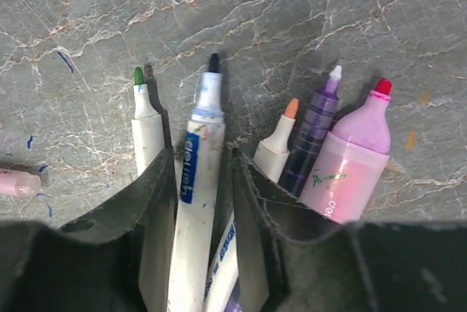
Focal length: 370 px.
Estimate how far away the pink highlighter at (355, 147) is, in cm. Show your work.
Real span ≈ 2.3 cm
Endpoints: (327, 134), (386, 162)
Span in the image = √((386 − 327)² + (162 − 134)²) = 65 px
Depth = focal length × real span ÷ span in the image = 370 × 2.3 ÷ 65 = 13.1 cm
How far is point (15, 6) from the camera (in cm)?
15.9
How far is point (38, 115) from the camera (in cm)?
16.7
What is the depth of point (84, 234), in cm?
6.7
